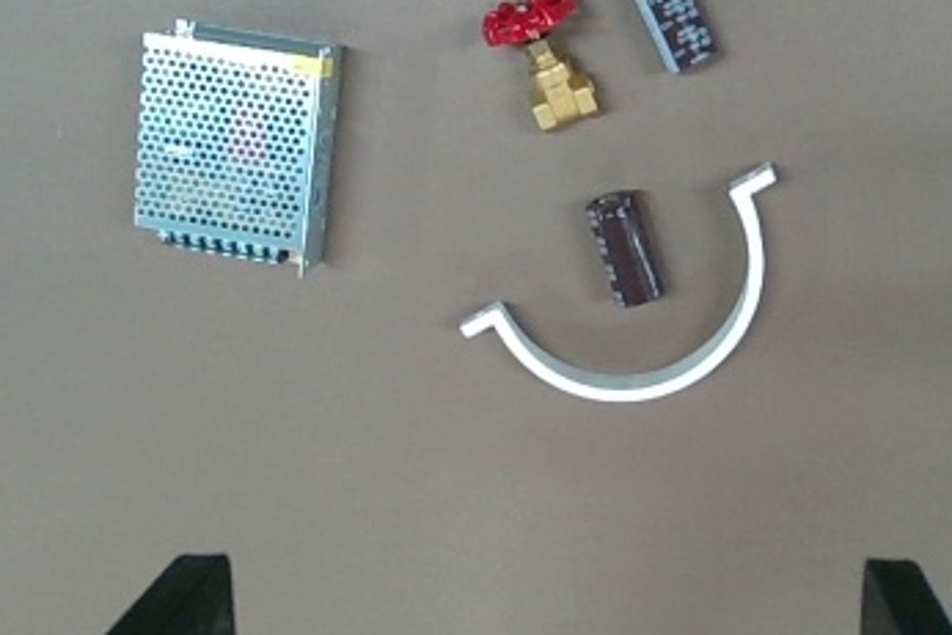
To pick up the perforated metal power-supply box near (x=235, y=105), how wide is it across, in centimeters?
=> Roughly 10.7 cm.
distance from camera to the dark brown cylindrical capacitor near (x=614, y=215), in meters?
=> Looks like 0.596 m.
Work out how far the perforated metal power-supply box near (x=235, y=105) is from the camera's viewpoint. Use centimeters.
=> 58.2 cm, roughly.
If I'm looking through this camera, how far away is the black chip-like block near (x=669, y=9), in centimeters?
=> It's about 57.0 cm away.
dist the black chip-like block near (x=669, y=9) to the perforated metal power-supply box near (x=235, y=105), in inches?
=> Best guess: 9.5 in.
